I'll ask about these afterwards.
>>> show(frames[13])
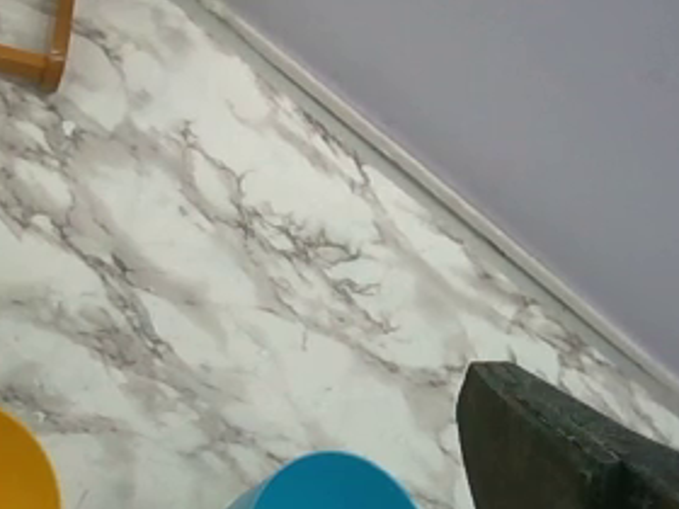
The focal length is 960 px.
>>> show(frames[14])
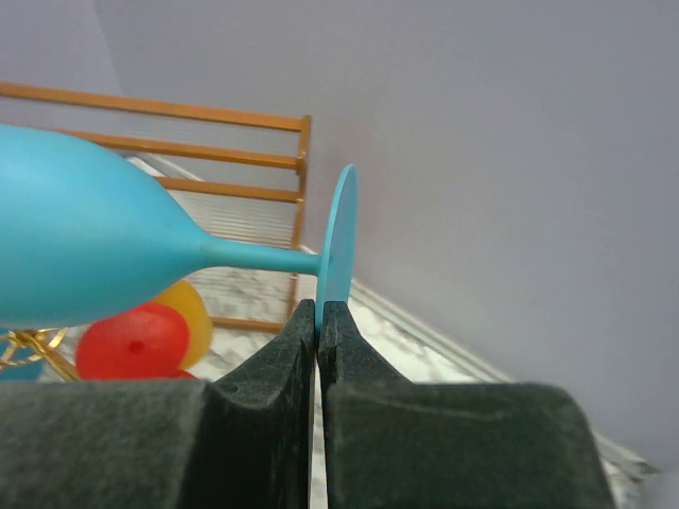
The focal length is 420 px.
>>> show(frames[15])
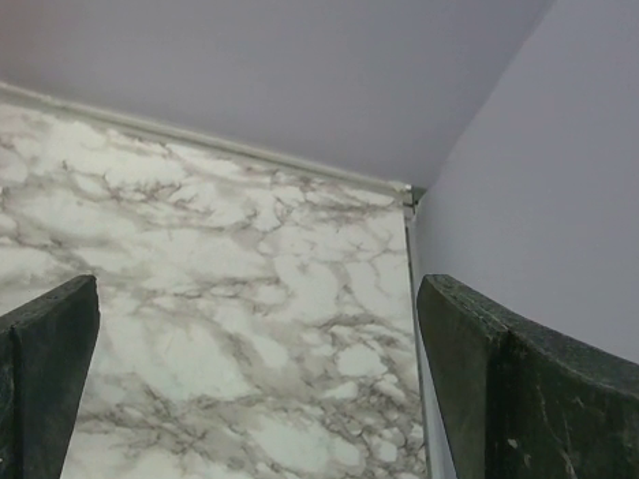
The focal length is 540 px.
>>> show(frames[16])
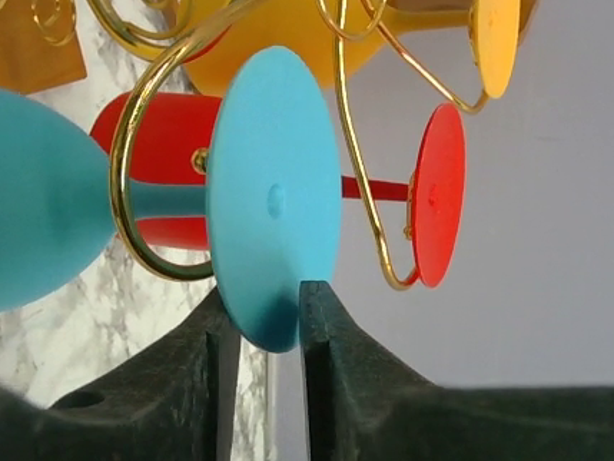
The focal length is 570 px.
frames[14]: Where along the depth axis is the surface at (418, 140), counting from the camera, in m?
0.540 meters.
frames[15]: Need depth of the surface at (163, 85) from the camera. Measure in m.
0.700 meters.
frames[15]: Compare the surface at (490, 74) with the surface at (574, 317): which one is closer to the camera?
The surface at (574, 317).
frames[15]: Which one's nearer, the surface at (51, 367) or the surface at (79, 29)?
The surface at (51, 367).
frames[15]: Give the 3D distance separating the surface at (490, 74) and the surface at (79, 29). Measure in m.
0.517 meters.
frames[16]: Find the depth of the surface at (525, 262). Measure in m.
0.615 meters.
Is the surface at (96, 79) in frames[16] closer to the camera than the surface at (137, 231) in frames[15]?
Yes.
